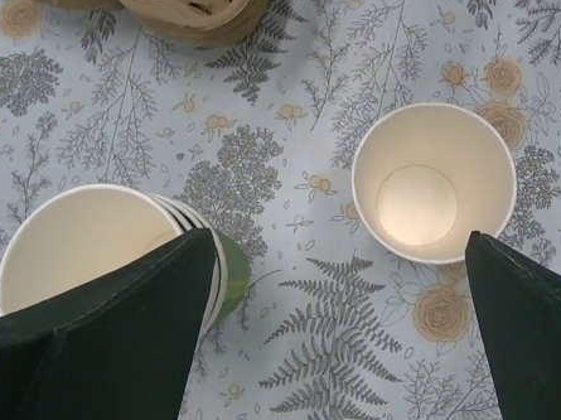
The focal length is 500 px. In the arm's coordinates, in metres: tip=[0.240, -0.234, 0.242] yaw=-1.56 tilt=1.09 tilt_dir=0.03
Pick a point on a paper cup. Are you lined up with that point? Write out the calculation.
Paper cup: pixel (90, 230)
Going straight down, the gripper lands at: (359, 271)
Offset right in the picture: about -0.123 m
Offset up in the picture: about 0.013 m
Picture right, in the arm's axes = (cos(yaw), sin(yaw)) = (cos(-1.56), sin(-1.56)) = (0.011, -1.000)
Picture up, in the arm's axes = (-sin(yaw), cos(yaw)) = (1.000, 0.011)
Move = offset right * picture right + offset up * picture up = -0.123 * (0.011, -1.000) + 0.013 * (1.000, 0.011) = (0.012, 0.123) m
Target = tip + move = (0.240, -0.234) + (0.012, 0.123) = (0.252, -0.111) m
Distance to move = sqrt(0.012^2 + 0.123^2) = 0.124 m
Lined up (within 0.02 m)? 0.124 >= 0.02, so no
